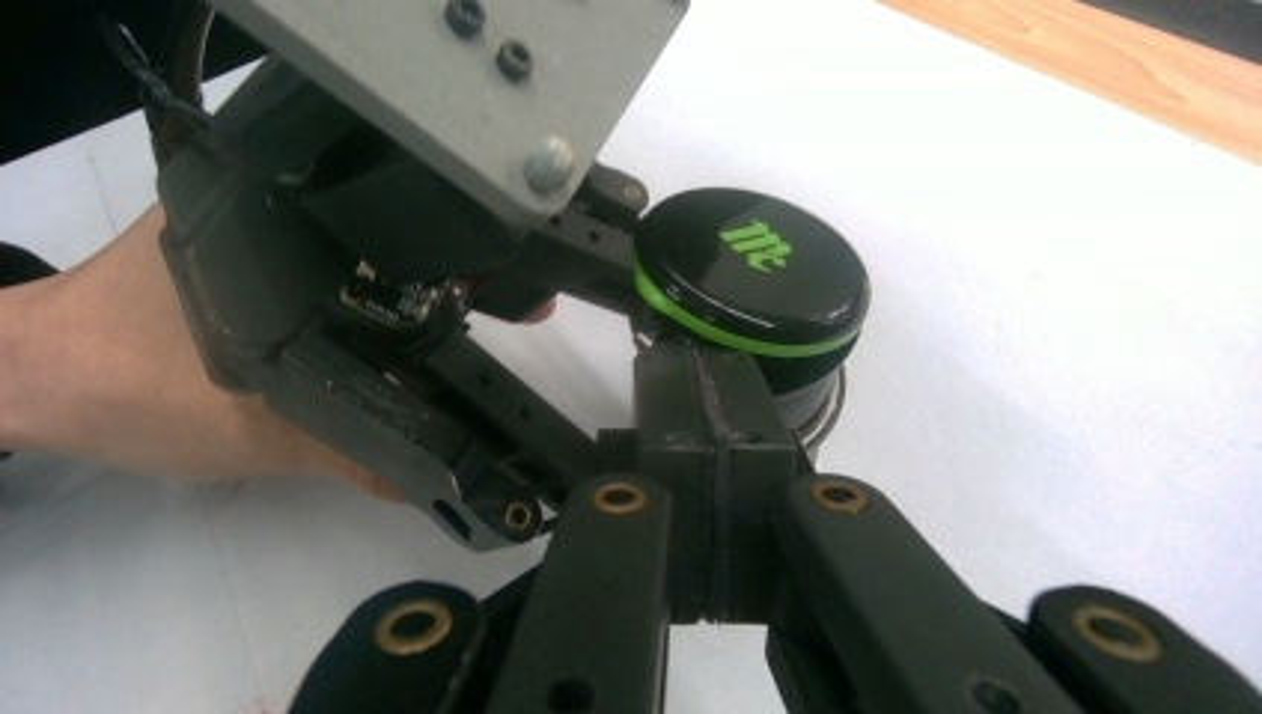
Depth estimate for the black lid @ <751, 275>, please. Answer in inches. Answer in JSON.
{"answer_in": 4.2}
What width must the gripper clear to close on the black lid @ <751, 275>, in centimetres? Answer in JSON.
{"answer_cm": 4.1}
